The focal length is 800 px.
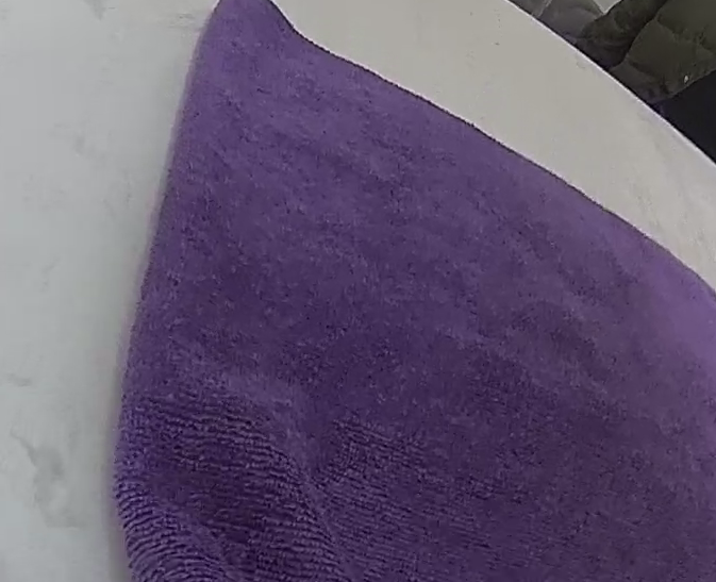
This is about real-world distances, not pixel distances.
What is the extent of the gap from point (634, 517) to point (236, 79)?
22.3 centimetres

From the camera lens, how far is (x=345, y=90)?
0.345 meters

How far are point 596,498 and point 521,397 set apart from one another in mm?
45

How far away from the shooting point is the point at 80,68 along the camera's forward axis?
0.267 m

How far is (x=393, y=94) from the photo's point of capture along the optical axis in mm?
368

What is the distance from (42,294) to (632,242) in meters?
0.326

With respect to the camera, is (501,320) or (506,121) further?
(506,121)

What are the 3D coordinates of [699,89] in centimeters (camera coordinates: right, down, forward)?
(64.1, -39.8, 136.0)

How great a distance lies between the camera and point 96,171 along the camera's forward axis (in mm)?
238

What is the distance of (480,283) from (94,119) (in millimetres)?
154

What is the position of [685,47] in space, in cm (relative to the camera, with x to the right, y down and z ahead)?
(58.9, -45.4, 129.0)

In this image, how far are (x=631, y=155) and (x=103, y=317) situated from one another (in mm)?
435

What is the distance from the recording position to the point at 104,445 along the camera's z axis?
0.595ft

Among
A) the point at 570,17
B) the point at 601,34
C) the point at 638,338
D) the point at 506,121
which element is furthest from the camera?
the point at 570,17

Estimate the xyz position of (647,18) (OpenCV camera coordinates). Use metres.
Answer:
(0.538, -0.515, 1.334)

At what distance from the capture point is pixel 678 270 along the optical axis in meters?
0.443

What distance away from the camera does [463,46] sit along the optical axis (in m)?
0.476

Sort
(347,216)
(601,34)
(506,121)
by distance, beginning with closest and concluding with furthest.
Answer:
(347,216) → (506,121) → (601,34)

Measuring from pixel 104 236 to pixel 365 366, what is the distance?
0.087m

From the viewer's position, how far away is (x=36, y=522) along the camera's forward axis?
16.0 centimetres

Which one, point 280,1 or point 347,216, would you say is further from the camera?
point 280,1

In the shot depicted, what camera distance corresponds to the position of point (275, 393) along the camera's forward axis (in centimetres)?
21.3

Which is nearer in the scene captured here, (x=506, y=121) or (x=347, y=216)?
(x=347, y=216)
